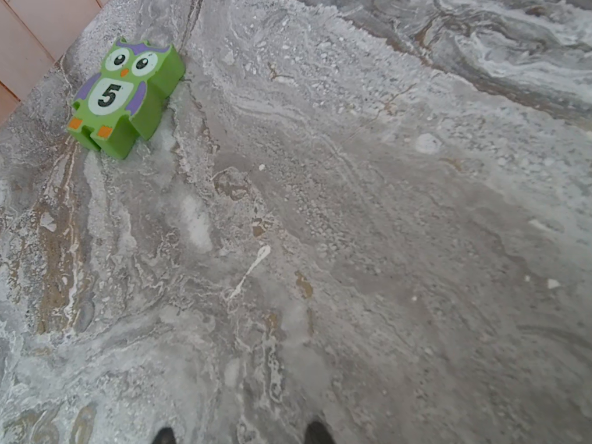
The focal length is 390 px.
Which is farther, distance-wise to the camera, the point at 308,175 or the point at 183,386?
the point at 308,175

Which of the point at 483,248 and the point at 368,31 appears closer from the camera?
the point at 483,248

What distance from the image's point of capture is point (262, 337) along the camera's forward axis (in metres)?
0.16

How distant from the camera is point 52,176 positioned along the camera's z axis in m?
0.22

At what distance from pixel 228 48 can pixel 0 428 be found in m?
0.22

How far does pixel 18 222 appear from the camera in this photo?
0.21 m

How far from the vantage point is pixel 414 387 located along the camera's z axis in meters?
0.14

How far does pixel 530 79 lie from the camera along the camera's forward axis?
0.18 m

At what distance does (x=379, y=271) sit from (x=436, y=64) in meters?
0.10

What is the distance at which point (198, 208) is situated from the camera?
19.1cm

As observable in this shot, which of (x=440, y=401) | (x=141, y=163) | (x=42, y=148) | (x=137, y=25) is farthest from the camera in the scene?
(x=137, y=25)

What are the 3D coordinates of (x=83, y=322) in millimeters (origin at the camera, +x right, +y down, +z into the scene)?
(-104, 46, 177)

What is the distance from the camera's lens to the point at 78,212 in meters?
0.20

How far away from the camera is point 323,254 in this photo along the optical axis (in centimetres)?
16.9

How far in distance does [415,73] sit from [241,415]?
0.17 meters

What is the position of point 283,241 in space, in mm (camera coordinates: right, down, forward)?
(-7, 8, 175)

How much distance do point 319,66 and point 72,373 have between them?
18.9 centimetres

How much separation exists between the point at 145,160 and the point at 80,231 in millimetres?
51

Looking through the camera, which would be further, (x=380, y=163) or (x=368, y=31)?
(x=368, y=31)

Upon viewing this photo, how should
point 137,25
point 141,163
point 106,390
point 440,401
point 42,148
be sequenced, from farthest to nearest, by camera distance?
1. point 137,25
2. point 42,148
3. point 141,163
4. point 106,390
5. point 440,401

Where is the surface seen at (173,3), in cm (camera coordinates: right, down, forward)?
(-8.8, -14.4, 26.6)

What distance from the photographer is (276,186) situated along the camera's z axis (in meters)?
0.19

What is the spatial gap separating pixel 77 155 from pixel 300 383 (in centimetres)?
18.2
